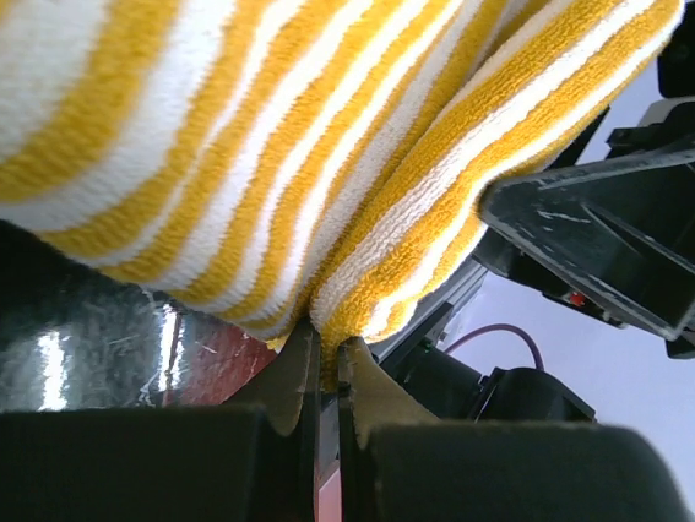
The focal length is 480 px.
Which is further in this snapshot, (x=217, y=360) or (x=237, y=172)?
(x=217, y=360)

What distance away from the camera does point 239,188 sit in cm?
10.0

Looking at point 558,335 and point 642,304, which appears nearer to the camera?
point 642,304

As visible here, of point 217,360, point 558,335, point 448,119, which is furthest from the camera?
point 558,335

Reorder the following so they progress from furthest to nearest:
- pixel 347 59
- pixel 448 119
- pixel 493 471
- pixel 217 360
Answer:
pixel 217 360 → pixel 448 119 → pixel 347 59 → pixel 493 471

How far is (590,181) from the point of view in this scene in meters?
0.16

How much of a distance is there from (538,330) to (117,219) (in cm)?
68.4

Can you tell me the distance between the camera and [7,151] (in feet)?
0.20

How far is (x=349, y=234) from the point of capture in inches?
5.47

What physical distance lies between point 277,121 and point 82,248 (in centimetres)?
4.7

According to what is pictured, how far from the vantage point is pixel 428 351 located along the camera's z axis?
42.4cm

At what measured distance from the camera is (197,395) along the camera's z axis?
0.544ft

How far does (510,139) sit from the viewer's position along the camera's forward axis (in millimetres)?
142

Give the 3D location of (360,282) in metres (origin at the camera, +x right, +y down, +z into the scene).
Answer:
(0.004, 0.006, 0.132)

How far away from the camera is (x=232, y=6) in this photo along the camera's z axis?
0.08m

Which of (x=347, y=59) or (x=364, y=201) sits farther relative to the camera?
(x=364, y=201)

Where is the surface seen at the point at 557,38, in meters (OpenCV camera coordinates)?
(0.058, -0.061, 0.134)

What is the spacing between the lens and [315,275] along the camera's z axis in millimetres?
135

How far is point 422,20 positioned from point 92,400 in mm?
132

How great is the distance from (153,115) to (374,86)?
6.7 centimetres

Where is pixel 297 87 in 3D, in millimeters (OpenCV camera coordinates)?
(-11, -38, 105)

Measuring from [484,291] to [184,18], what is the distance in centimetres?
68.2
